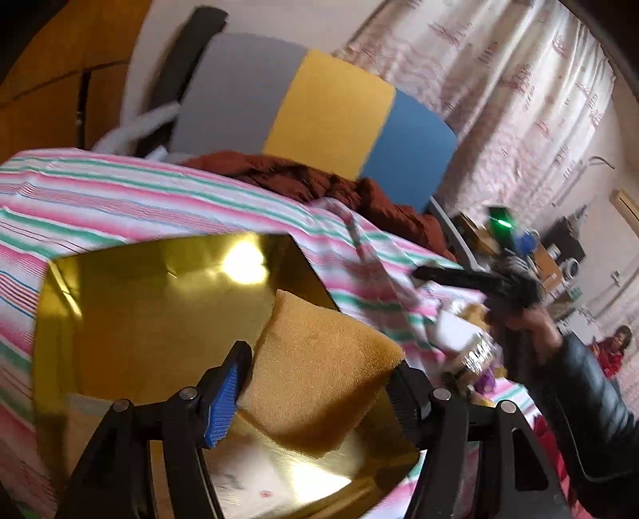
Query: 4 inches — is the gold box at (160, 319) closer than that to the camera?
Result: no
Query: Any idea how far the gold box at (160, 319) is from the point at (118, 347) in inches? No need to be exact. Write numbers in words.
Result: two inches
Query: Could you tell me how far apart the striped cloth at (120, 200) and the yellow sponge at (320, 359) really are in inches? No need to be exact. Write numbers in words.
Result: fourteen inches
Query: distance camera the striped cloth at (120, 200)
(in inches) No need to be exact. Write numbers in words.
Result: ten inches
